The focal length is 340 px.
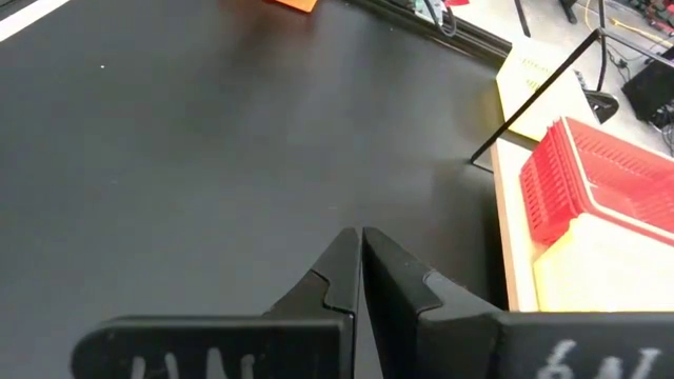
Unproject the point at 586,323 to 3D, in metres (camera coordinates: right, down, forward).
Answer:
(0.026, 0.014, 0.035)

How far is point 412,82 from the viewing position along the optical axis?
0.477 metres

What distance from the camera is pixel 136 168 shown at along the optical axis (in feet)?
0.913

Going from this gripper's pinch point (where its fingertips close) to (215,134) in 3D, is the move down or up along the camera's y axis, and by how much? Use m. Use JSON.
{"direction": "up", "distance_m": 0.072}

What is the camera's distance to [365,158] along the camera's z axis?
36.7 centimetres

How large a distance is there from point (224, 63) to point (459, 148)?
0.971 feet

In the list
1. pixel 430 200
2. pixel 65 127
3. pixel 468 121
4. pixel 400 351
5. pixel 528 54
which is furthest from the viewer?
pixel 528 54

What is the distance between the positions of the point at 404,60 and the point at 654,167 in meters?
0.320

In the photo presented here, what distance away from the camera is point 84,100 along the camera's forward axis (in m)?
0.298

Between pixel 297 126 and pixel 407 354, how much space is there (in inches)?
12.51

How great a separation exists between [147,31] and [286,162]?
0.222 meters

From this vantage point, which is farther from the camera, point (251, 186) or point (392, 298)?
point (251, 186)

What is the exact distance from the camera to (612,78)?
297.4cm

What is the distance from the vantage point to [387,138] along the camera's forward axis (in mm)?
395

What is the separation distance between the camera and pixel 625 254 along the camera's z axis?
0.265 meters

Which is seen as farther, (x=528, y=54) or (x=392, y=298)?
(x=528, y=54)

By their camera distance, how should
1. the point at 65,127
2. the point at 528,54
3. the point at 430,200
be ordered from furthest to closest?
1. the point at 528,54
2. the point at 430,200
3. the point at 65,127

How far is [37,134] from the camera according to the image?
268mm

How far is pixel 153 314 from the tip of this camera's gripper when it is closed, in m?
0.187

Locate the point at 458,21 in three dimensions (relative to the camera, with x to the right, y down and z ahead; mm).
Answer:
(208, -289, 582)

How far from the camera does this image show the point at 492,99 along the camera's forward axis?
52.2cm

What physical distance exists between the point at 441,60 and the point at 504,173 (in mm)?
259

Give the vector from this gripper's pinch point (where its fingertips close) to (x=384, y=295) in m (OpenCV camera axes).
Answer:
(0.000, 0.005, -0.033)

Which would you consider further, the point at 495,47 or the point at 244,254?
the point at 495,47

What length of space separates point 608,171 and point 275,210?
1.099ft

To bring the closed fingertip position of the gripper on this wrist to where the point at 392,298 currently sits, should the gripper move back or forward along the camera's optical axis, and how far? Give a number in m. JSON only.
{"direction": "back", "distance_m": 0.038}

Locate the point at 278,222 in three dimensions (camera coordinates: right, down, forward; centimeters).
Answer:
(-5.0, 2.7, 29.2)
